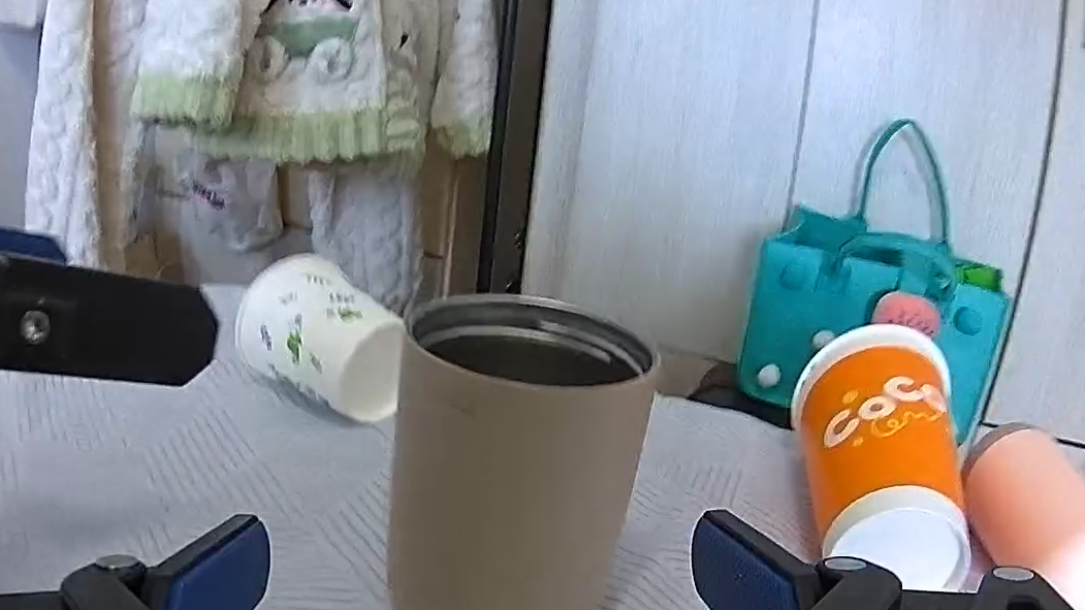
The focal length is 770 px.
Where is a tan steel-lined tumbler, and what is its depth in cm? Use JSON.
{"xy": [522, 416], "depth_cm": 19.4}
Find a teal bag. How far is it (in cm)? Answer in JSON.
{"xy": [827, 271], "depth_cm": 75.7}
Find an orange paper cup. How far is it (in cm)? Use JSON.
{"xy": [872, 421], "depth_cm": 29.1}
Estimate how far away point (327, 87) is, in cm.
78.1
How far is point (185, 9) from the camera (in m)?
0.66
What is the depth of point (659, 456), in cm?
37.6
